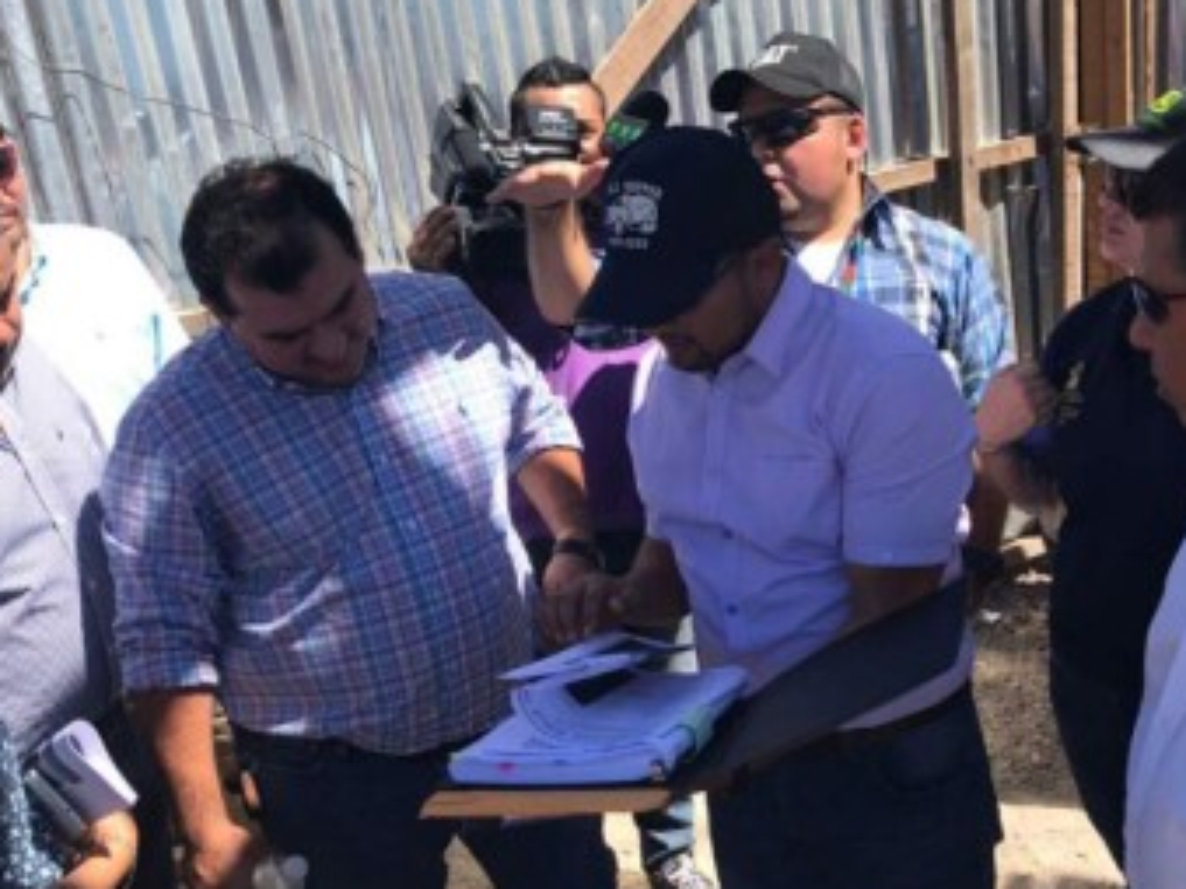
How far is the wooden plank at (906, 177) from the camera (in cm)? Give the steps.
Edges: (869, 168), (944, 158)
Physical span: about 26.9 cm
Span in the image = sqrt((944 - 869)^2 + (168 - 158)^2) = 76 px
Focal length: about 1400 px
Distance from the camera = focal length * physical span / span in the image = 1400 * 26.9 / 76 = 495.5 cm
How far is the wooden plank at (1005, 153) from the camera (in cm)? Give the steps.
Edges: (963, 163), (1039, 149)
Physical span: about 28.1 cm
Span in the image = sqrt((1039 - 963)^2 + (163 - 149)^2) = 77 px
Distance from the camera = focal length * physical span / span in the image = 1400 * 28.1 / 77 = 510.9 cm
